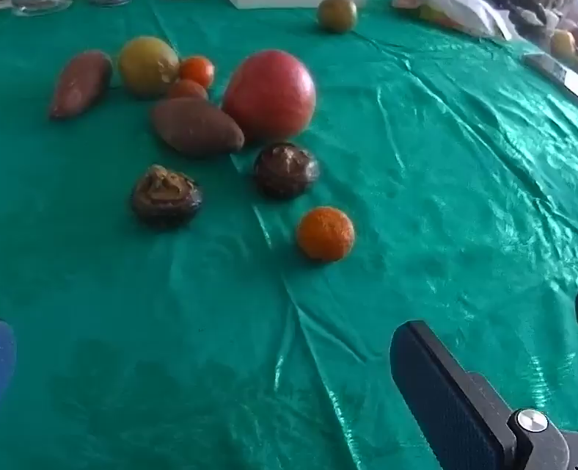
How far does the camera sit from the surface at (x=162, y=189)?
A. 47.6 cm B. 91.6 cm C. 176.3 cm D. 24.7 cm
D
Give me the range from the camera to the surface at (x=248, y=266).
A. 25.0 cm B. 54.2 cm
A
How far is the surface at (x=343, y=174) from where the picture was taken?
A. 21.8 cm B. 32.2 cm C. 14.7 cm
B
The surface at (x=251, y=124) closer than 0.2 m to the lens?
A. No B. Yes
A
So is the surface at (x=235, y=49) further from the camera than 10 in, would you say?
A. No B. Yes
B
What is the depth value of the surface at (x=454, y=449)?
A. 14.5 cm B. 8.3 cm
B
